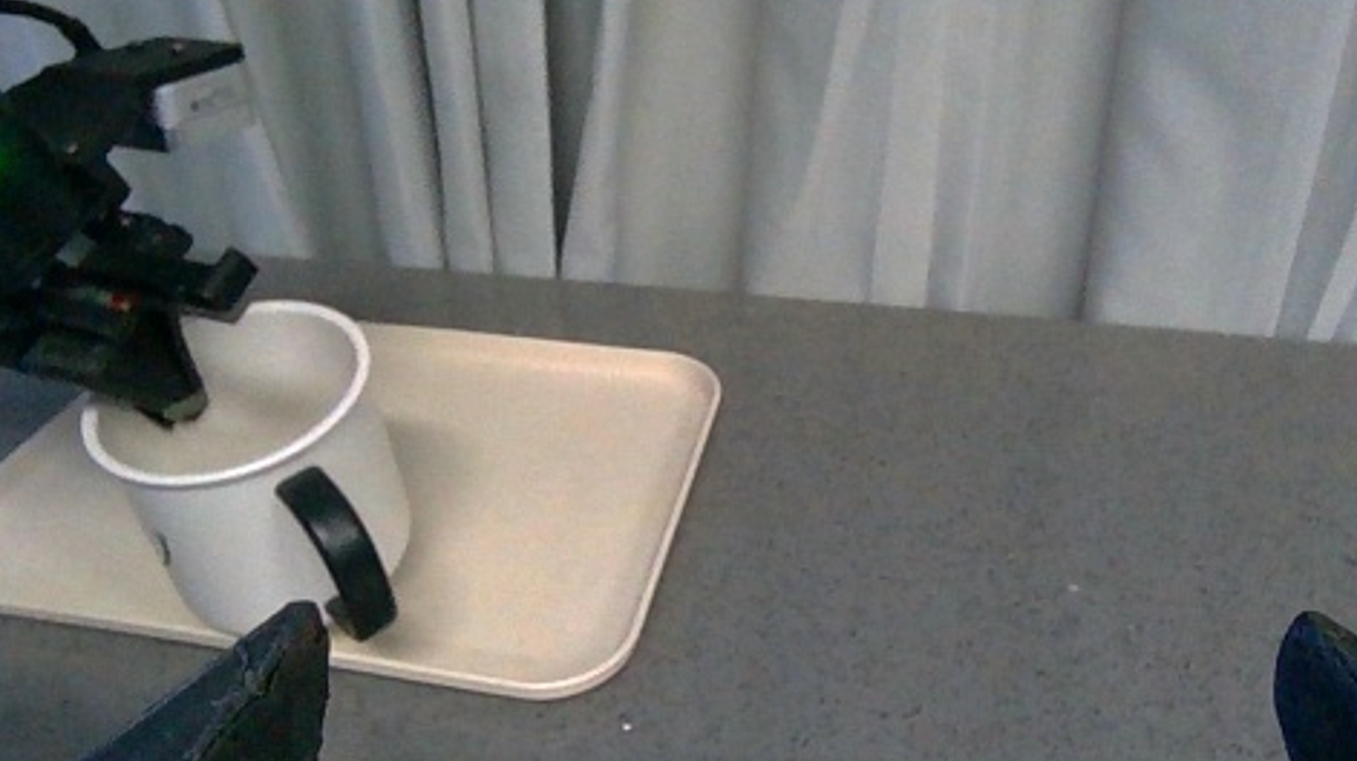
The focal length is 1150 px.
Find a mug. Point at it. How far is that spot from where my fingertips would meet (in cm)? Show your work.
Where the fingertips would meet: pixel (800, 643), depth ≈ 10.0 cm
Mug: pixel (269, 500), depth ≈ 38.1 cm
Forward = object depth - fingertip depth = 38.1 - 10.0 = 28.1 cm
Right of the fingertips ≈ -15.4 cm
Down from the fingertips ≈ 1.6 cm
Straight-line distance = √(forward² + right² + down²) = √(28.1² + (-15.4)² + 1.6²) = 32.1 cm
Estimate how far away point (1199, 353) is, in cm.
60.3
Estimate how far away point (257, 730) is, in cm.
8.5
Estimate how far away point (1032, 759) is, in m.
0.382
